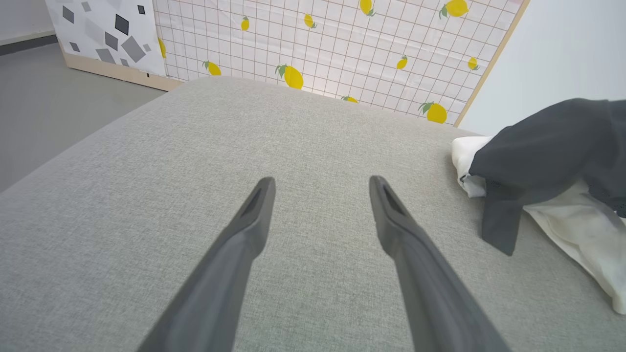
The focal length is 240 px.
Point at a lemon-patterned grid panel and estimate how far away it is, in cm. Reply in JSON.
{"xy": [318, 49], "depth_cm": 86.0}
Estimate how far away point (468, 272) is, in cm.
20.1
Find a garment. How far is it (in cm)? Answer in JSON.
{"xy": [547, 156], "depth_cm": 19.8}
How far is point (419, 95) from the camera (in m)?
0.898
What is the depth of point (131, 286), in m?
0.155
